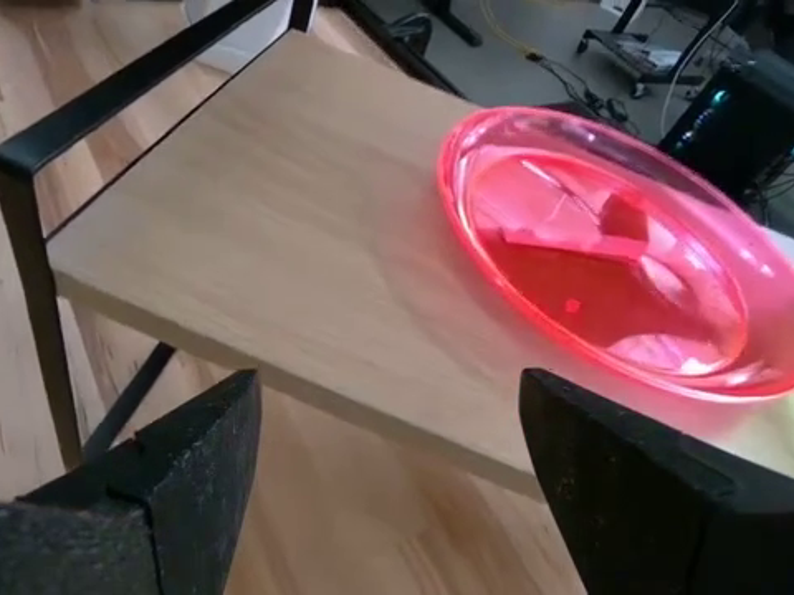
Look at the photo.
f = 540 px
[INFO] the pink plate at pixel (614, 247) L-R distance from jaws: Right: 95 mm.
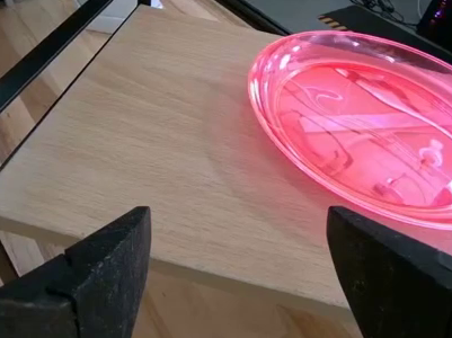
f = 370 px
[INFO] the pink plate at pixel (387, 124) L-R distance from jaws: Right: 88 mm.
